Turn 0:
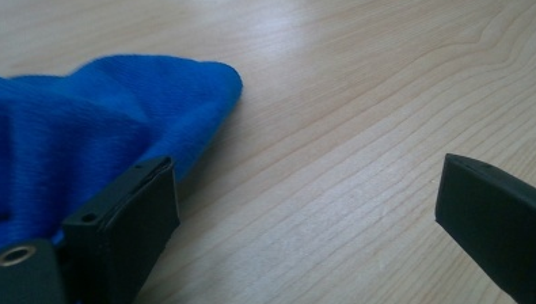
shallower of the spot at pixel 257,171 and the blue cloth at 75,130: the blue cloth at 75,130
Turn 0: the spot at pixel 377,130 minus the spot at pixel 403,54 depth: -4 cm
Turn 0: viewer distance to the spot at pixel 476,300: 12 cm
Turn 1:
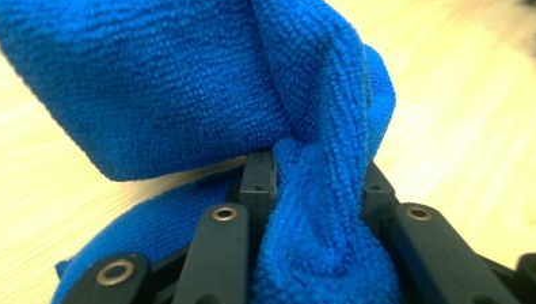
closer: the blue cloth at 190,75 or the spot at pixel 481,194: the blue cloth at 190,75
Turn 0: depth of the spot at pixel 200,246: 13 cm
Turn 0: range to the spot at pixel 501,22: 23 cm
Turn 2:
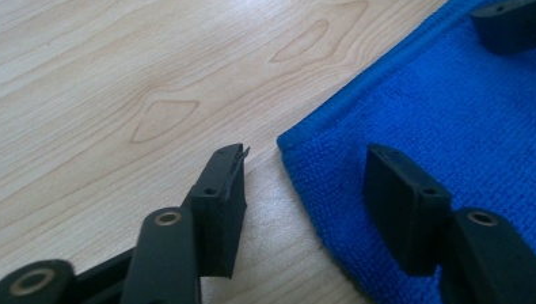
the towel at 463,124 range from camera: 10 cm
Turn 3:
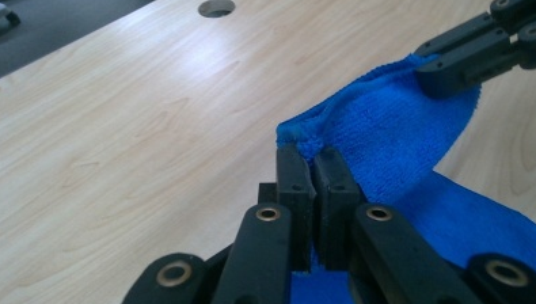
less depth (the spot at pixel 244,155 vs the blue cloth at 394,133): the blue cloth at 394,133
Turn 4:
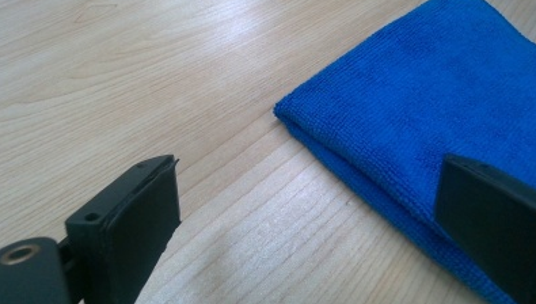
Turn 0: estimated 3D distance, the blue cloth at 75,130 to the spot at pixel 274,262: 10 cm
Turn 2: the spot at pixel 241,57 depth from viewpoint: 13 cm
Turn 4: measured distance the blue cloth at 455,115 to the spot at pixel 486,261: 10 cm
